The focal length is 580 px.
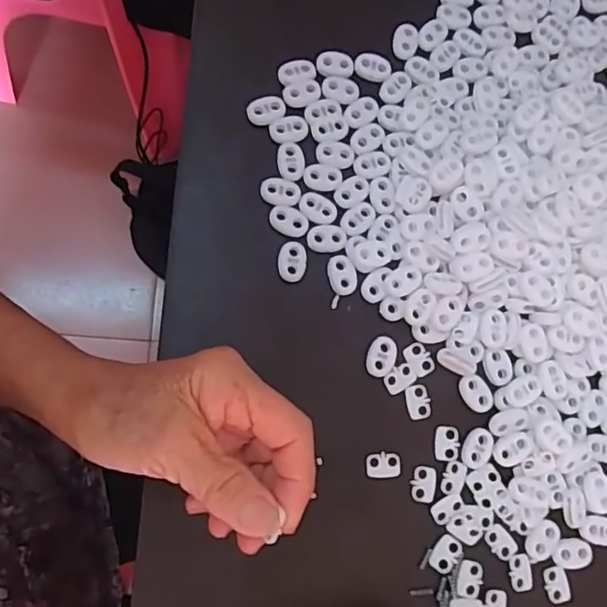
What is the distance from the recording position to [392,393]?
32.0 cm

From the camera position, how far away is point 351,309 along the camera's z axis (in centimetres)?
32.6

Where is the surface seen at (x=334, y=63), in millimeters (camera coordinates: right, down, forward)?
(19, -144, 348)

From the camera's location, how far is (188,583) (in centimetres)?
29.5

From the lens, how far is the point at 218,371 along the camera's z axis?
0.243 m

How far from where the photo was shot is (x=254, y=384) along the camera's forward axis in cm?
24.5

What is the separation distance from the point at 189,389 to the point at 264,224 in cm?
12.0

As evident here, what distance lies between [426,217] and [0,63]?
3.286ft

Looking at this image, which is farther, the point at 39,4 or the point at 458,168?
the point at 39,4

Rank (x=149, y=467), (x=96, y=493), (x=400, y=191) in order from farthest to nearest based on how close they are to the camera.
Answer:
(x=96, y=493) → (x=400, y=191) → (x=149, y=467)

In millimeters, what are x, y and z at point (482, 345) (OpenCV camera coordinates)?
(102, 24, 328)

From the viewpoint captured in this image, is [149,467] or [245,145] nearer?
[149,467]

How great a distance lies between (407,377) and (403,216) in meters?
0.092

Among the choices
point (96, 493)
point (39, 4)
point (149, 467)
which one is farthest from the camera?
point (39, 4)

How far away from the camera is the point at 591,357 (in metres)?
0.333

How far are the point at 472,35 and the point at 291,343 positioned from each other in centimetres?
22.9

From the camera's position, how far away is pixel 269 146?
1.101 feet

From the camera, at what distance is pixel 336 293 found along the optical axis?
1.068 feet

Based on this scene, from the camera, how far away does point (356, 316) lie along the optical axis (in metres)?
0.325

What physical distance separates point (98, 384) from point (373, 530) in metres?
0.164

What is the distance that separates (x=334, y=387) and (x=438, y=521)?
91mm

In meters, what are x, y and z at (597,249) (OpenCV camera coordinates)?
(0.166, -0.030, 0.326)
